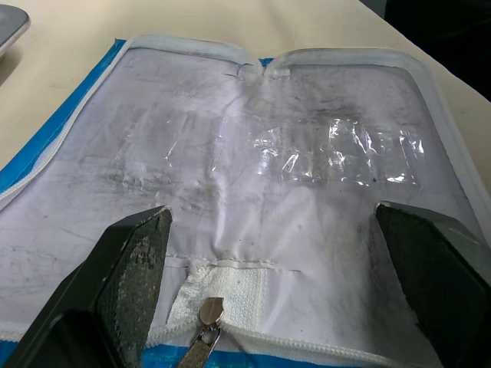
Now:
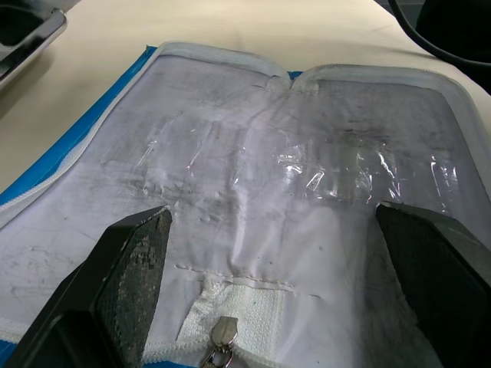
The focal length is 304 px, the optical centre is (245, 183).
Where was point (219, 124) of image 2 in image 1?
[194, 114]
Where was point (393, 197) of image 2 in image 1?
[366, 174]
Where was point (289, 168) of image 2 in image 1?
[265, 151]
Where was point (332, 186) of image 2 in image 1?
[307, 167]
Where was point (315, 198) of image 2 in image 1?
[291, 179]
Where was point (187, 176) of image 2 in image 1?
[166, 167]
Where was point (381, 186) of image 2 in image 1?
[354, 163]
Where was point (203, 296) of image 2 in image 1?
[189, 280]
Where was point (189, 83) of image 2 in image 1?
[162, 74]
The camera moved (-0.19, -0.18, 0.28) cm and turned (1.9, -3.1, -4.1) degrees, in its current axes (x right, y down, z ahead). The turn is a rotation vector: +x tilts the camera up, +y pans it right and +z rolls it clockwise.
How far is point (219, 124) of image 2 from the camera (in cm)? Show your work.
Same point in image 1: (194, 114)
Lens distortion: small
Corrected for the turn = (194, 114) rotated by (-1.9, 3.1, 4.1) degrees = (216, 122)
Disparity in x = 216 − 219 = -3 px, too small to triangulate
Depth by eye ≈ 13.7 cm
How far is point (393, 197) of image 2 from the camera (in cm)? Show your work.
Same point in image 1: (366, 174)
Lens distortion: small
Corrected for the turn = (366, 174) rotated by (-1.9, 3.1, 4.1) degrees = (385, 193)
Disparity in x = 385 − 393 = -8 px, too small to triangulate
Depth by eye ≈ 10.9 cm
